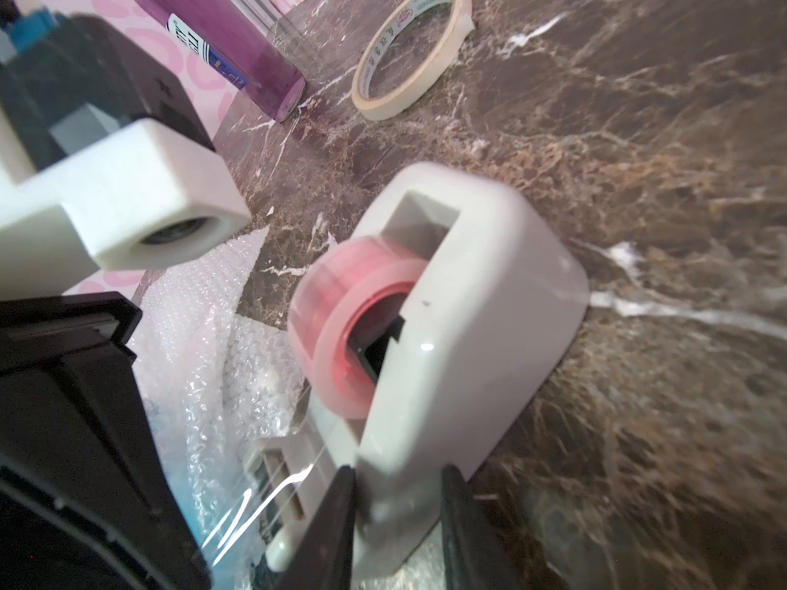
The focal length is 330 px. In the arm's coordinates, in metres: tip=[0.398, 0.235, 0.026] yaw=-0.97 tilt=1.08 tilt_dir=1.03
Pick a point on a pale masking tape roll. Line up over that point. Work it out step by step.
Pale masking tape roll: at (382, 107)
Going straight down, the gripper lands at: (399, 484)
Offset right in the image ≈ -0.025 m
Offset up in the image ≈ 0.192 m
Image right, in the arm's axes = (cos(yaw), sin(yaw)) = (cos(-0.97), sin(-0.97)) = (0.565, -0.825)
Image up, in the arm's axes = (-sin(yaw), cos(yaw)) = (0.825, 0.565)
Move = offset right × image right + offset up × image up = -0.025 × (0.565, -0.825) + 0.192 × (0.825, 0.565) = (0.144, 0.129) m
Target = tip + move = (0.398, 0.235) + (0.144, 0.129) = (0.542, 0.364) m
Length of the move = √(0.144² + 0.129²) = 0.193 m
Lined up before moving (within 0.02 m)? 0.193 ≥ 0.02, so no
